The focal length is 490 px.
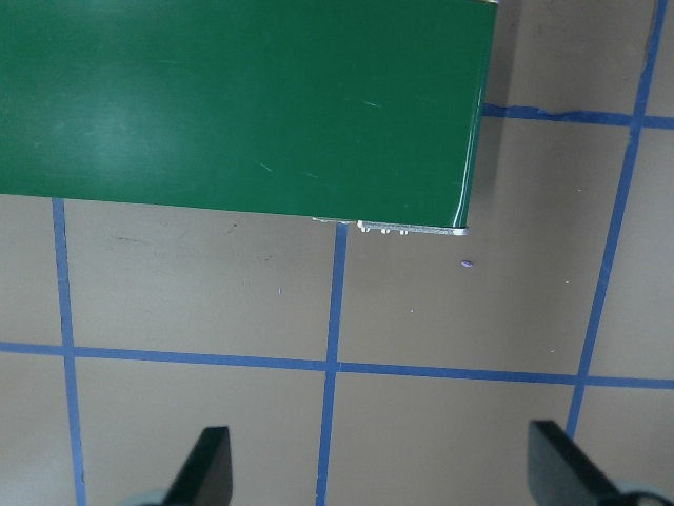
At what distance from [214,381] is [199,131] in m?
0.24

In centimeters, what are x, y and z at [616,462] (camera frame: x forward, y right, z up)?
(48.9, 27.8, -21.2)

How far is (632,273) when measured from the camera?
43.7 centimetres

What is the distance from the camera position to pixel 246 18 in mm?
317

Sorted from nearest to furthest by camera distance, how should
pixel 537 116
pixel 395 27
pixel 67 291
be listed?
pixel 395 27 → pixel 537 116 → pixel 67 291

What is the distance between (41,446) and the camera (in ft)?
1.57

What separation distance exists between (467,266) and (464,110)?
15.1cm

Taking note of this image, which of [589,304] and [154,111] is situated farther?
[589,304]

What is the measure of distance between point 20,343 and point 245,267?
0.22 meters

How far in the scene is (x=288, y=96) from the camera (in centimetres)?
32.9

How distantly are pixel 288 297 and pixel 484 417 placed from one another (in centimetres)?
22.6

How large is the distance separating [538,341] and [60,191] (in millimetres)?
416

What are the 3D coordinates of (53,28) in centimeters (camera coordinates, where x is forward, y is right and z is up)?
(31.8, -18.9, 14.6)

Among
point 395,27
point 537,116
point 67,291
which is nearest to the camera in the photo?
point 395,27

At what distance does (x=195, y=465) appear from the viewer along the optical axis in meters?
0.12

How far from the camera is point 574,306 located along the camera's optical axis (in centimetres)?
44.4

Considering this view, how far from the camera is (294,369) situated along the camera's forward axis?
0.46 metres

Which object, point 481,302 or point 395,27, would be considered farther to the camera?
point 481,302

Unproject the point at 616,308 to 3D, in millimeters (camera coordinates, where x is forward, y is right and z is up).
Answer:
(445, 252, -51)

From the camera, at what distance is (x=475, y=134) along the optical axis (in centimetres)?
33.7

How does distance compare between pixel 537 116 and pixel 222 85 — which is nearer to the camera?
pixel 222 85

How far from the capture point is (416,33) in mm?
319

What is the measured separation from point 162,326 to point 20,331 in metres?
0.13
